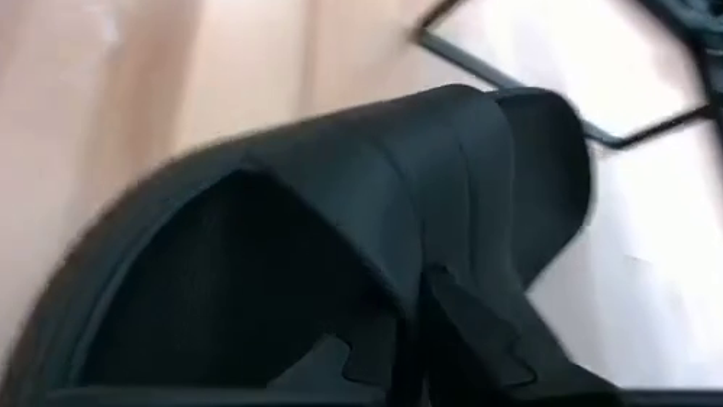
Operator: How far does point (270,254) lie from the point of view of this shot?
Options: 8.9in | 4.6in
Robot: 4.6in
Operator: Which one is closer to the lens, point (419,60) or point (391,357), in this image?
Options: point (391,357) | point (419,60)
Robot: point (391,357)
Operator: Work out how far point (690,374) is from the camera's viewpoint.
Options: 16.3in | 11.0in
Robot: 11.0in
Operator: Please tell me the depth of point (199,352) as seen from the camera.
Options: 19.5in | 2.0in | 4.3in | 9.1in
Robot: 4.3in
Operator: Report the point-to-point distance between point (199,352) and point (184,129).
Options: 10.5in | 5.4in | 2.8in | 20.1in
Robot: 2.8in
